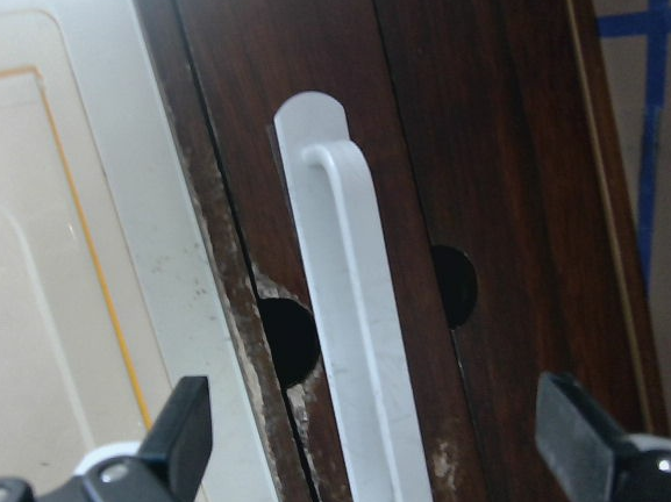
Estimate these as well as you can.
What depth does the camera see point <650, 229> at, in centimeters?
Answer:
26.5 cm
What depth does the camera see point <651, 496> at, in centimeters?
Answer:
8.8 cm
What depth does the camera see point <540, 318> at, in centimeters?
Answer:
26.0 cm
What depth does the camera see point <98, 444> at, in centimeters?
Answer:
20.8 cm
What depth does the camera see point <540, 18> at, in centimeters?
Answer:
25.0 cm
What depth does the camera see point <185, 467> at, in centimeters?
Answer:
11.9 cm
